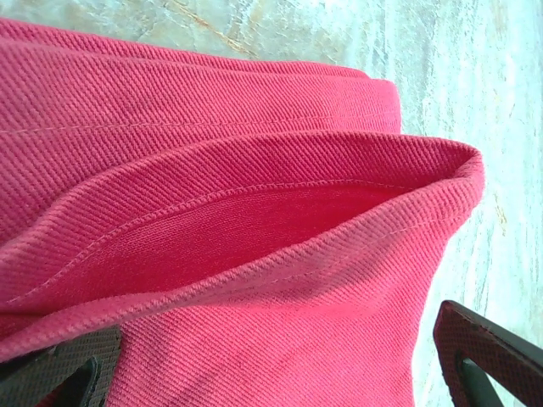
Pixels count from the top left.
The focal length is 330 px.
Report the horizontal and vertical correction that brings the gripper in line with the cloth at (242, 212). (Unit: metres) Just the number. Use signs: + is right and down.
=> [-0.011, -0.019]
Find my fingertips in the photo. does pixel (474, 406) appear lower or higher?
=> lower
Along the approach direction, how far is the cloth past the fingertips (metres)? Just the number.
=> 0.030
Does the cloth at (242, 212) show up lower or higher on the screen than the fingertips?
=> higher
